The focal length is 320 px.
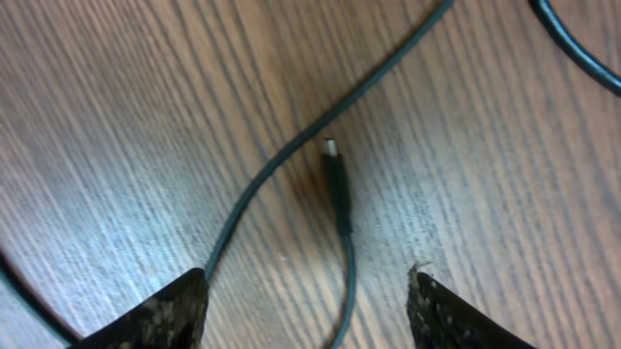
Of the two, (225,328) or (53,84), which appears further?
(225,328)

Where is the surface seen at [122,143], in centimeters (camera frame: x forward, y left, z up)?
(12.9, 7.8, 1.3)

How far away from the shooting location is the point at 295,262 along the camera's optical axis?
0.464 feet

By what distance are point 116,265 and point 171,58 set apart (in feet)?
0.30

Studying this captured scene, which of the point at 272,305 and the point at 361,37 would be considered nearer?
the point at 361,37

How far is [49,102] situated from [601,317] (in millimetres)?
266

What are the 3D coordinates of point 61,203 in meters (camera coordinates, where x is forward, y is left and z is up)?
(0.133, 0.107, -0.012)

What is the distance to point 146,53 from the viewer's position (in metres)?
0.12

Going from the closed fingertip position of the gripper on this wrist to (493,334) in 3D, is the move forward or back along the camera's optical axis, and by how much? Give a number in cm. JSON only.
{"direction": "back", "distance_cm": 3.6}

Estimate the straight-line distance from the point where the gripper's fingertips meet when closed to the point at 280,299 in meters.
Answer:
0.06

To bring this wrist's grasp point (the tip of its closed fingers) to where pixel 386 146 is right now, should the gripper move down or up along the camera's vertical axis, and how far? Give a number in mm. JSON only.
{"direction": "up", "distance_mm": 46}

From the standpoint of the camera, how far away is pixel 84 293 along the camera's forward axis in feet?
0.46

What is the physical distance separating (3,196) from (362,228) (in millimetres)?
153

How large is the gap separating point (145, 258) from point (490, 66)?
0.17 meters

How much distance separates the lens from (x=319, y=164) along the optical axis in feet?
0.44

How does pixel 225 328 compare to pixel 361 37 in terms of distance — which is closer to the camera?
pixel 361 37

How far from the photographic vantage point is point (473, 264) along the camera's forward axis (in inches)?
5.69

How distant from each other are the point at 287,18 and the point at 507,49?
0.293 ft

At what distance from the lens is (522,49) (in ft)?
0.41

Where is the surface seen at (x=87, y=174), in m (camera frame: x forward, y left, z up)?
(0.131, 0.094, 0.001)

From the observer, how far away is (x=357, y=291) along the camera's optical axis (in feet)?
0.48

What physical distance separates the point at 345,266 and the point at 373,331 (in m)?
0.04

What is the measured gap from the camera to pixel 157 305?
68mm

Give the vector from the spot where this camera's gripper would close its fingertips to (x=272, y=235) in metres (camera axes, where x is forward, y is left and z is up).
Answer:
(0.043, 0.017, 0.008)

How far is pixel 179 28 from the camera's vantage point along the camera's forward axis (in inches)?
4.76
